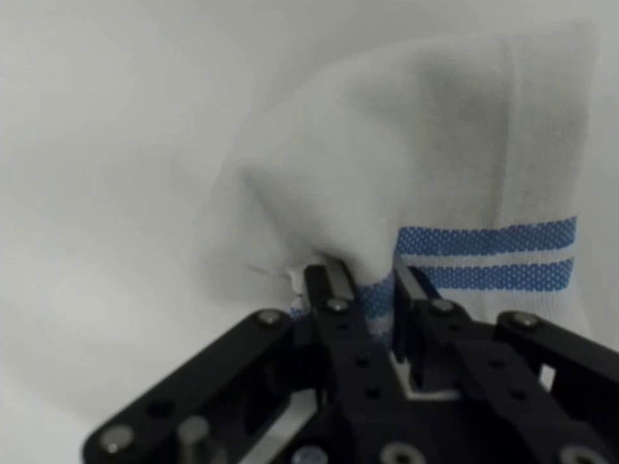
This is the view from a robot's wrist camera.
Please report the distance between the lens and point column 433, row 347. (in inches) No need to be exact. The z-distance from the camera to point column 433, row 347 is 5 inches.
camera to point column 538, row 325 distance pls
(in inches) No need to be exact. The distance between the lens and point column 538, row 325 is 5 inches.
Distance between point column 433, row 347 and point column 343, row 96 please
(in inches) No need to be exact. In the real scene, point column 433, row 347 and point column 343, row 96 are separated by 3 inches, point to point.
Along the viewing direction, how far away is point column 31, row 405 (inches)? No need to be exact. The z-distance from the camera to point column 31, row 405 is 8 inches.
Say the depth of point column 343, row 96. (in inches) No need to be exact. Looking through the camera, point column 343, row 96 is about 6 inches away.
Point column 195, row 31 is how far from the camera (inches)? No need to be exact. Along the camera's viewing axis, point column 195, row 31 is 7 inches out.
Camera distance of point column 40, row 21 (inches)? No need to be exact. The distance from the camera to point column 40, row 21 is 7 inches.
